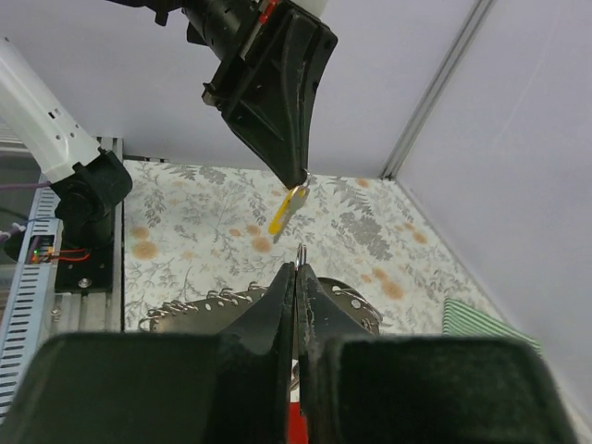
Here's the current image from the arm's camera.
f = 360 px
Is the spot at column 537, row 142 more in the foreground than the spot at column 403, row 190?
yes
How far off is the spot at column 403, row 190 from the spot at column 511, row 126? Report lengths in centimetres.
32.9 cm
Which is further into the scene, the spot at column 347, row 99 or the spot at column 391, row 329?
the spot at column 347, row 99
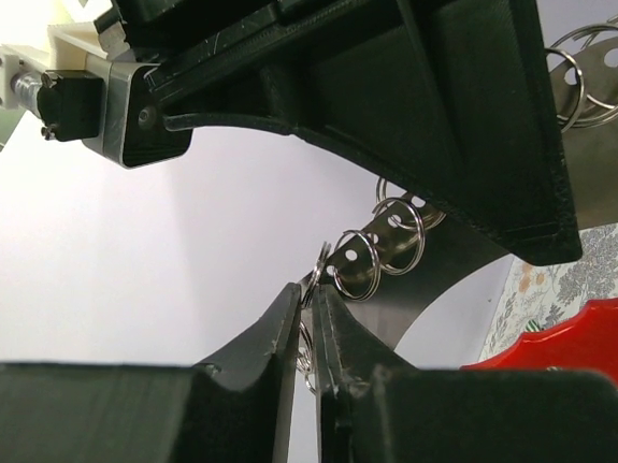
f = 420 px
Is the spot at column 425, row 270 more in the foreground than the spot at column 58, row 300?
yes
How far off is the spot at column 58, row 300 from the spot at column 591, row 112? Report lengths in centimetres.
78.9 cm
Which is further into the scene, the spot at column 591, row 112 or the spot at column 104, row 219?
the spot at column 104, row 219
